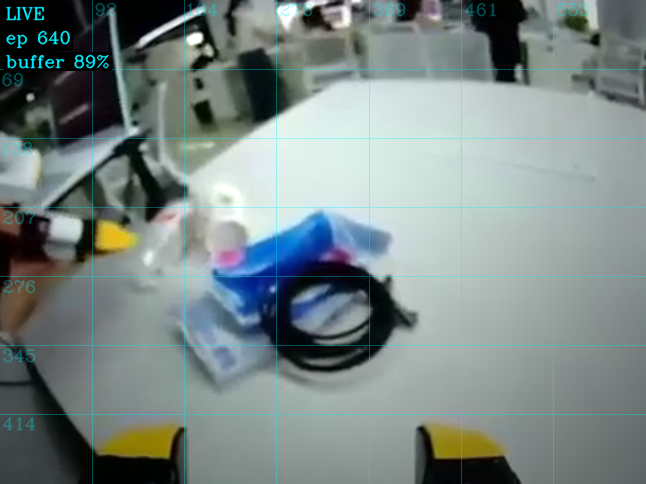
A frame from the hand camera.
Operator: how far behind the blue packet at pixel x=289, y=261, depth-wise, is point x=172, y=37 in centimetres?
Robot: approximately 343.2 cm
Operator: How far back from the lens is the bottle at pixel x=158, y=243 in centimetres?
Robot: approximately 39.8 cm
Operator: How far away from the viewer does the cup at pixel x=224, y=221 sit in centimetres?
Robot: approximately 37.1 cm
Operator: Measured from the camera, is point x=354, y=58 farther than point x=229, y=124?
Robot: no
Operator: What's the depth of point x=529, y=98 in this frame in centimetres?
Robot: approximately 72.9 cm
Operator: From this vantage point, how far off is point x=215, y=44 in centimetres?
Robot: approximately 370.0 cm
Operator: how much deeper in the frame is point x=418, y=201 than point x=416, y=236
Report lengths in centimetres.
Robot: approximately 5.5 cm
